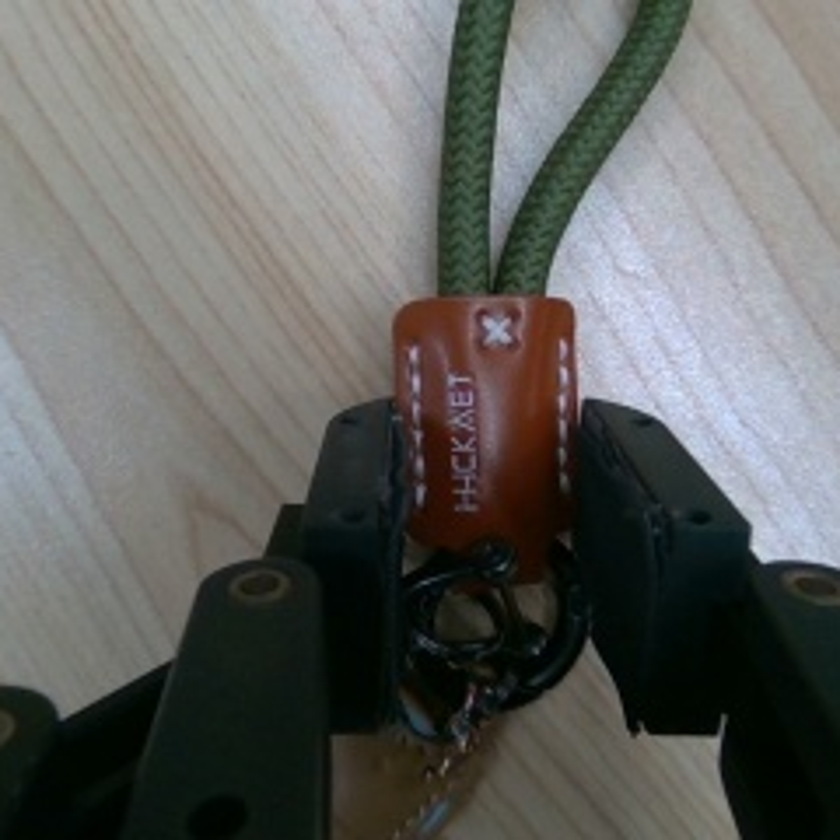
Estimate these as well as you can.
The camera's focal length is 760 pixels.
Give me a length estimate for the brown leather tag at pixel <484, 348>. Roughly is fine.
3 centimetres

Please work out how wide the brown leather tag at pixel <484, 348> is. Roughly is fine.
2 centimetres

